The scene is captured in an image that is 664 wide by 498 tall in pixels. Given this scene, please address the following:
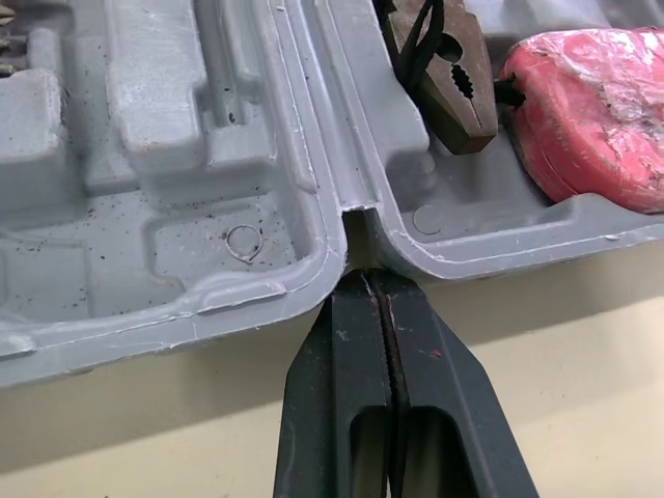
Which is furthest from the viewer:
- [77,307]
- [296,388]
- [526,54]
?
[526,54]

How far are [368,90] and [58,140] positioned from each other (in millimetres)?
69

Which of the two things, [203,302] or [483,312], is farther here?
[483,312]

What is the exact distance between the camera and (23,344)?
65 millimetres

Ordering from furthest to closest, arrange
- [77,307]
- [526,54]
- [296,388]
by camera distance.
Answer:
[526,54] → [77,307] → [296,388]

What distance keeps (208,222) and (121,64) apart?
4.1 cm

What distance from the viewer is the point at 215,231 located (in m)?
0.10

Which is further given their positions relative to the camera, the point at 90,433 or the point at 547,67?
the point at 547,67

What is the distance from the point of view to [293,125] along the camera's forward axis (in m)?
0.09

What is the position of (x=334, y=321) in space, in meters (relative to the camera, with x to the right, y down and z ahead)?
(0.001, 0.013, 0.075)

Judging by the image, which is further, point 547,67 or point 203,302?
point 547,67

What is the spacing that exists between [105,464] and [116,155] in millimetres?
65

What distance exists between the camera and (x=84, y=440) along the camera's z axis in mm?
79

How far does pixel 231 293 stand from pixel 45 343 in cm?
3.1

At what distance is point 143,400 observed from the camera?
82 mm

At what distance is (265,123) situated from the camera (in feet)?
0.30

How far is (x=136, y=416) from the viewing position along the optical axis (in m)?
0.08

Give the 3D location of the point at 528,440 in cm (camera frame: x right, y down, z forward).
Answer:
(4.7, 4.4, 9.3)

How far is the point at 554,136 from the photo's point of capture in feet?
0.33

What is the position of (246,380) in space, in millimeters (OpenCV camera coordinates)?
(-17, 27, 86)

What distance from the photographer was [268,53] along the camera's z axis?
0.305 ft

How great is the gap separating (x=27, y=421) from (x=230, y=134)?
2.81 inches

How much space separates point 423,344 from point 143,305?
0.197 feet
